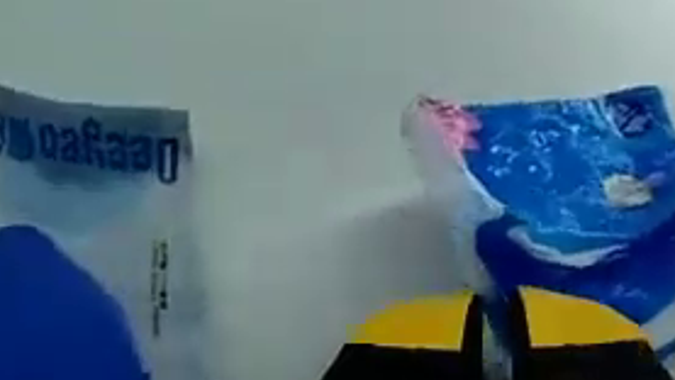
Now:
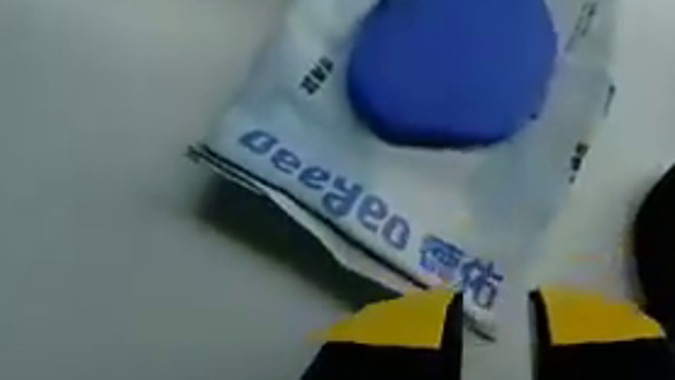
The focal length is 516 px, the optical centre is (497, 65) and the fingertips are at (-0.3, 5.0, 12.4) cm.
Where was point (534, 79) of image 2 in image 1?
out of view
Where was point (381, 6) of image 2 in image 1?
out of view
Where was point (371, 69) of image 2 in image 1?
out of view
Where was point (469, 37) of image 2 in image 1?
out of view
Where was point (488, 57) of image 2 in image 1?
out of view
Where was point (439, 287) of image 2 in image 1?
out of view
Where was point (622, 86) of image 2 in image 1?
[240, 358]
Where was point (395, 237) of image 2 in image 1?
out of view
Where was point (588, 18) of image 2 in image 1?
[162, 272]
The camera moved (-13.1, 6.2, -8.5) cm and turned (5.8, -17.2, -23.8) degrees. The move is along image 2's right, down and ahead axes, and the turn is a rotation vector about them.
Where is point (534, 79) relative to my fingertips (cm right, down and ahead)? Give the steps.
Same point in image 1: out of view, so can't triangulate
Depth by eye: about 20.7 cm
Right of the camera = (x - centre x) * depth / focal length = (534 - 497) * 20.7 / 516 = 1.5 cm
Down from the camera = (y - centre y) * depth / focal length = (79 - 65) * 20.7 / 516 = 0.6 cm
From the fingertips = (right, down, depth) - fingertips = (1.5, 0.6, 20.7) - (-0.3, 5.0, 12.4) = (1.8, -4.4, 8.3) cm
Between the fingers? no
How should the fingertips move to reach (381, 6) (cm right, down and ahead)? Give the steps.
Same point in image 1: out of view, so can't triangulate
Depth by eye: about 19.3 cm
Right of the camera: about -4.5 cm
Down from the camera: about -2.3 cm
From the fingertips = (right, down, depth) - fingertips = (-4.5, -2.3, 19.3) - (-0.3, 5.0, 12.4) = (-4.2, -7.3, 6.9) cm
Between the fingers? no
